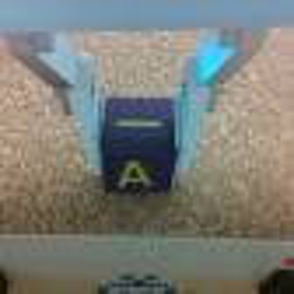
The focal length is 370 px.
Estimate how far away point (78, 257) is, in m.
0.21
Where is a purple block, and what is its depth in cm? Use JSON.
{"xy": [138, 152], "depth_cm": 18.0}
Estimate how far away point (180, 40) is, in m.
0.29
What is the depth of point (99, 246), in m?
0.20
